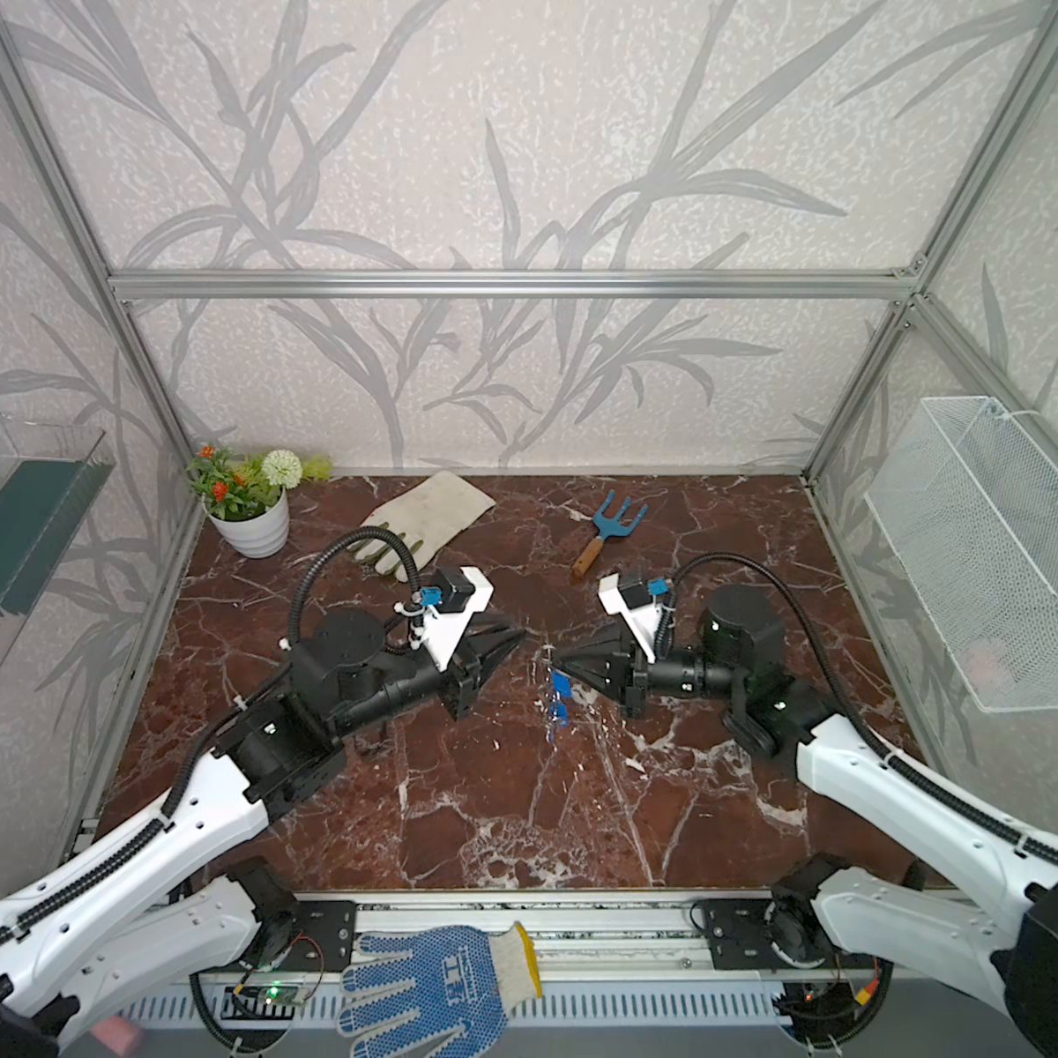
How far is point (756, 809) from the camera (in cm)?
84.9
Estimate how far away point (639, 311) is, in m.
1.039
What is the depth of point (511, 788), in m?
0.866
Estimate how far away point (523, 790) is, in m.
0.867
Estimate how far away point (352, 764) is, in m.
0.883
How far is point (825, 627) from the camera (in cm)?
103.0
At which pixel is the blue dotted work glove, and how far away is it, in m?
(471, 969), 0.725 m
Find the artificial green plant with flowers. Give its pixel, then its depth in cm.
(242, 484), 99.7 cm
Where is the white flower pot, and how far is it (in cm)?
(262, 535), 105.9 cm
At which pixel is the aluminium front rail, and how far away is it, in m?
(609, 966), 0.741 m
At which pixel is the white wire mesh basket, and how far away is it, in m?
(1039, 600), 0.640 m
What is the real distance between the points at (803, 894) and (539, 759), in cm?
34.6
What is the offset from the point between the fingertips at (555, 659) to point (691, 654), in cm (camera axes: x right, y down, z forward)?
13.3, -1.6, -5.3
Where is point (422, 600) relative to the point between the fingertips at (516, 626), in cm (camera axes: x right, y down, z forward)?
-8.4, -3.9, -12.0
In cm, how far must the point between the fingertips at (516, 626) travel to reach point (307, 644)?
23.0
